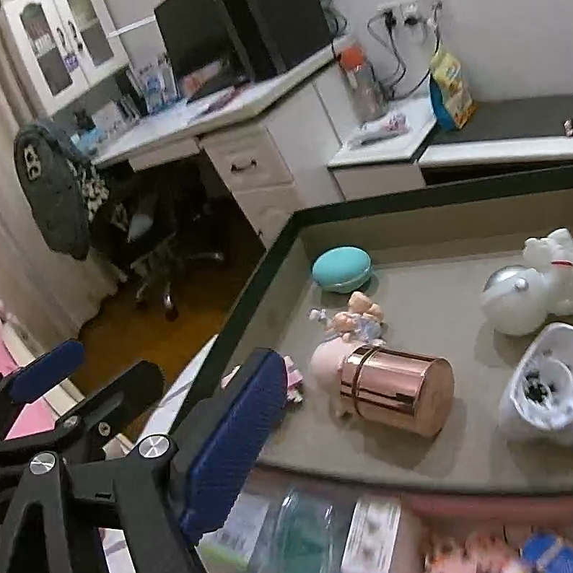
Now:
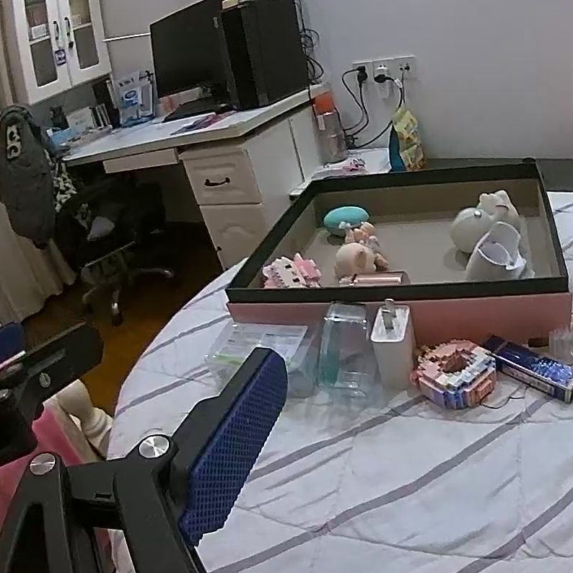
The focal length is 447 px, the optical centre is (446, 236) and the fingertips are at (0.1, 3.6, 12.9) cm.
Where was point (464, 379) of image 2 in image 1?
out of view
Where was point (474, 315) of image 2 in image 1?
[512, 507]
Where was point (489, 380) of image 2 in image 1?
out of view
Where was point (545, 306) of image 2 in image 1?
out of view
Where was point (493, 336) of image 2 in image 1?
[541, 531]
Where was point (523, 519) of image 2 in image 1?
out of view
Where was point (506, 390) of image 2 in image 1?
out of view
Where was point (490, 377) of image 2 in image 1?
out of view
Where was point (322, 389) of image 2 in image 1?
out of view
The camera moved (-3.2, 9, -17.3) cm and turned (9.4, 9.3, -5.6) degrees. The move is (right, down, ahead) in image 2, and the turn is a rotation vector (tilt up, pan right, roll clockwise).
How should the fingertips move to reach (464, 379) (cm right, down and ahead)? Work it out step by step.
Match in image 1: out of view, so can't triangulate
Depth: about 27.9 cm
Right of the camera: about 1.2 cm
Down from the camera: about 9.3 cm
Offset = (right, down, depth) - fingertips = (1.2, 9.3, 27.9) - (0.1, 3.6, 12.9) = (1.1, 5.7, 15.0) cm
Between the fingers? no
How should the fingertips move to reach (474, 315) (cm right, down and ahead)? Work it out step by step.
Match in image 1: (512, 507)
Lens distortion: too large to triangulate
Depth: about 31.8 cm
Right of the camera = (x - centre x) * depth / focal length = (474 - 446) * 31.8 / 447 = 2.0 cm
Down from the camera = (y - centre y) * depth / focal length = (315 - 236) * 31.8 / 447 = 5.6 cm
Offset = (right, down, depth) - fingertips = (2.0, 5.6, 31.8) - (0.1, 3.6, 12.9) = (1.9, 2.0, 18.9) cm
Between the fingers? no
